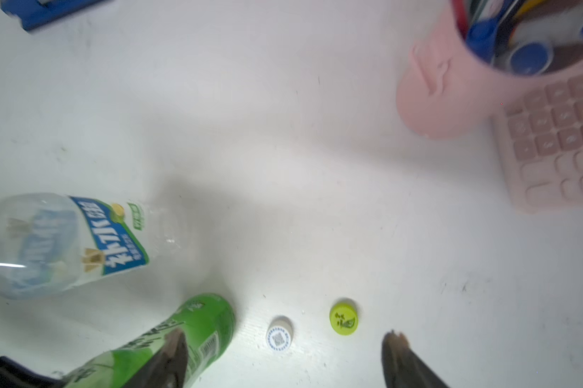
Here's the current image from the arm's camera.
Query: Compute the displacement from the fingertips to the pink pen cup in the end-effector frame. Measure in cm. Roughly is fine. Leave out the unit. Use signs: + is right and up and forward.
Result: (13, 9, 15)
Query: If I wanted my jaws lined up with the yellow-green cap at 344,318, how far would I slide sideways in cm? Roughly is fine. Leave out the unit. Count right as positive.
Result: 7
Query: What is the fingertip distance to the white cap at 279,337 in cm? Roughly is fine. Leave out the unit.
Result: 19
